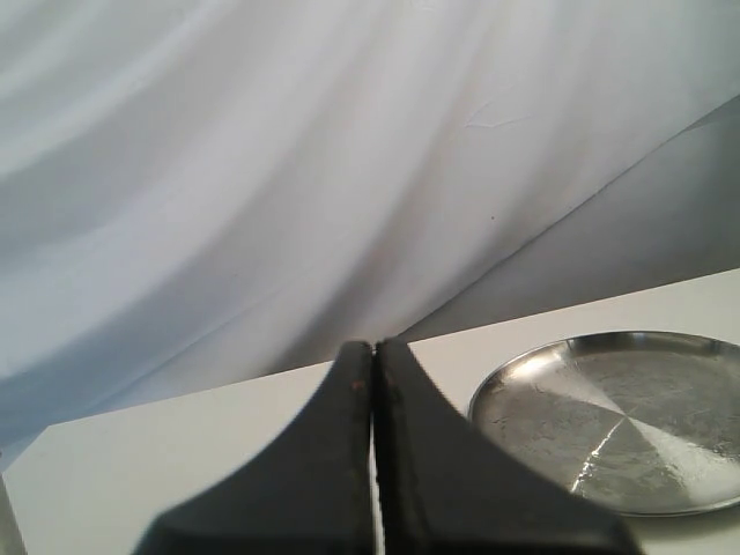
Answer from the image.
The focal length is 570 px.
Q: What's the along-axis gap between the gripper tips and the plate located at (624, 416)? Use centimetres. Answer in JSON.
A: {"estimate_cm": 19.3}
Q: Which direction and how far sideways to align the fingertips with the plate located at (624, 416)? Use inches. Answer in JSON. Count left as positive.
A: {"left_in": -6.1}
